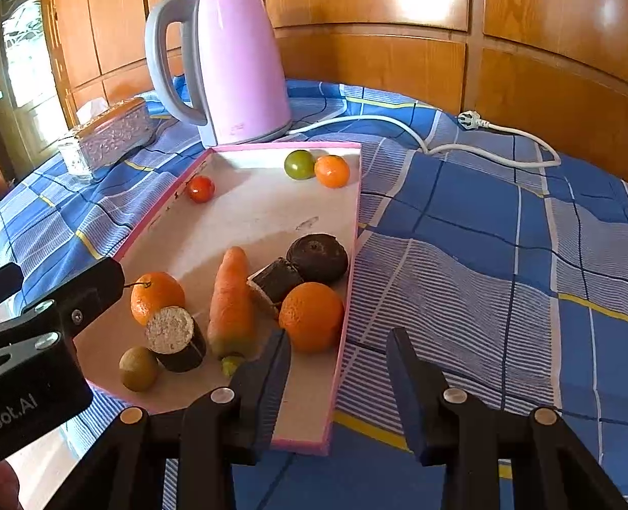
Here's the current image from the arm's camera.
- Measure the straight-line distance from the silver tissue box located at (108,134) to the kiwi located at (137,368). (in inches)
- Approximately 18.4 inches
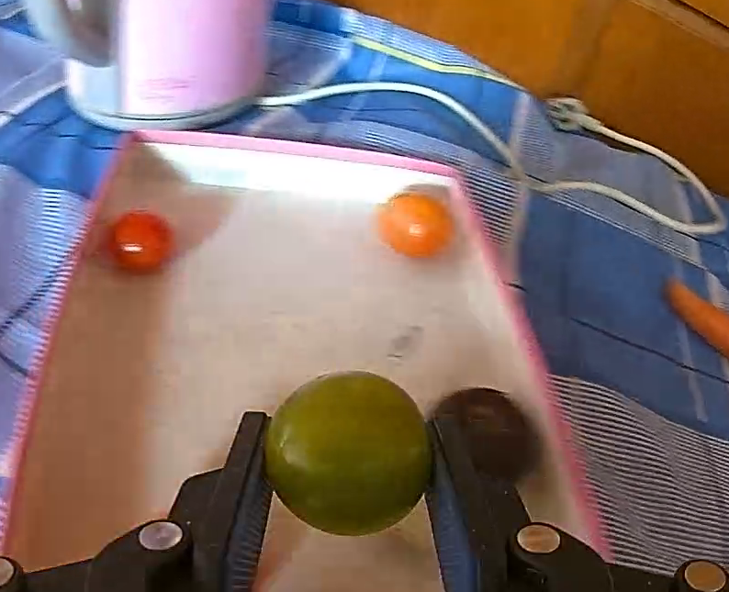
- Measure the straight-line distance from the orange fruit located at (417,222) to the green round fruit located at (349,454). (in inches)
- Approximately 7.8 inches
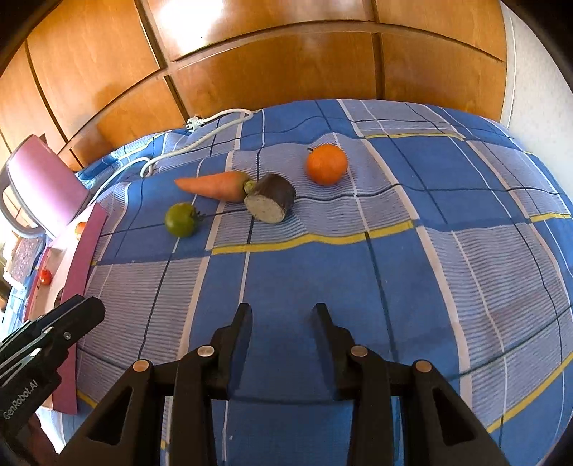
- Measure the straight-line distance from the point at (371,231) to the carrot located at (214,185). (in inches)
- Approximately 6.0 inches
